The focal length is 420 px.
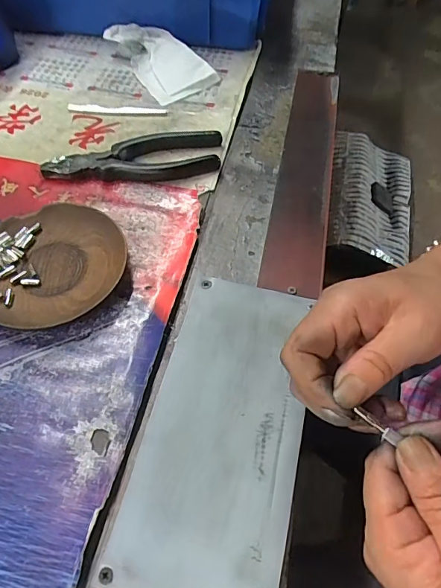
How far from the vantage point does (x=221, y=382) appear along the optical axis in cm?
27.8

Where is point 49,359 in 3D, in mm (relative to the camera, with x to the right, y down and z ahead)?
(-118, 45, 290)

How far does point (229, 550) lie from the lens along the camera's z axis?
0.225 m

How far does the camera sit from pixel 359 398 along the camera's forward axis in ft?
0.687

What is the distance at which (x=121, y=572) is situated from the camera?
0.219 metres

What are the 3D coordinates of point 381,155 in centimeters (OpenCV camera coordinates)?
(48.0, -41.4, 125.5)

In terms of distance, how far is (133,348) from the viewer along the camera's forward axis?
297 millimetres

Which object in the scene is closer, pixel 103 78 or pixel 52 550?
pixel 52 550

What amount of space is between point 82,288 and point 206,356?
4.25 inches

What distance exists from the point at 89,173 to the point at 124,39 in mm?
207

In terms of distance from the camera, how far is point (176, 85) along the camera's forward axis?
467 mm

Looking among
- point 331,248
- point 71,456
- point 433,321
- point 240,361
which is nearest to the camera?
point 433,321

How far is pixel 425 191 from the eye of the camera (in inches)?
50.61

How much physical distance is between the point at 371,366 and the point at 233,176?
24.4 centimetres

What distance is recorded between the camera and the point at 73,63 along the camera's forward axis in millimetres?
487

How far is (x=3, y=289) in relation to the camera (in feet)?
1.024

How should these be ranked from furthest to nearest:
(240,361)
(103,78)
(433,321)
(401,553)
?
(103,78), (240,361), (433,321), (401,553)

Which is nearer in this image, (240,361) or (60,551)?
(60,551)

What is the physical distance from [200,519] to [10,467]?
119mm

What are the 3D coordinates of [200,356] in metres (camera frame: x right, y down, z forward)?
(-0.014, 0.043, 0.288)

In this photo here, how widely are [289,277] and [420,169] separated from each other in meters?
1.545

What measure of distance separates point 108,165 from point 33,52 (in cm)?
24.3

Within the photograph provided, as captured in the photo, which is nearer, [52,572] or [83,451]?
[52,572]
